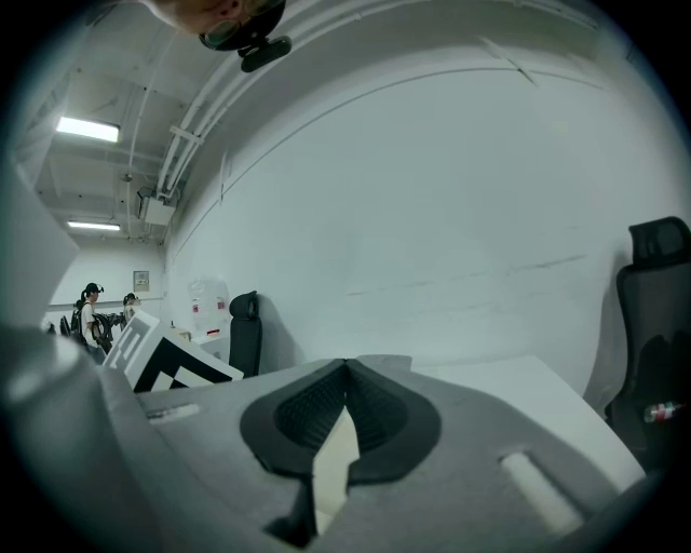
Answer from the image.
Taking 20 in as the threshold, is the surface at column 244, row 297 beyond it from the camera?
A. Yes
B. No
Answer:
A
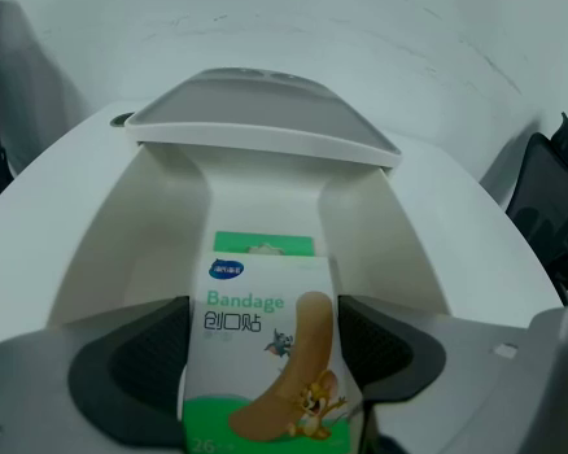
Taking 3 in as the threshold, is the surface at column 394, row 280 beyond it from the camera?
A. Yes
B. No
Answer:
A
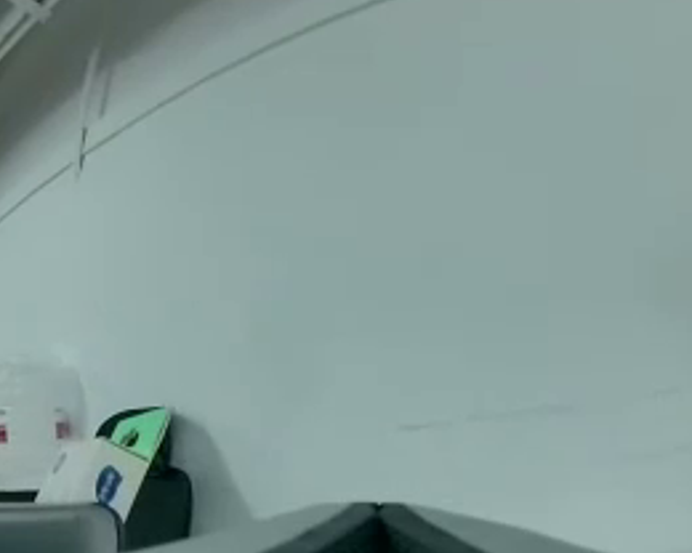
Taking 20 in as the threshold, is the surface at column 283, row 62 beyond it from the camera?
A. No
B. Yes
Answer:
B
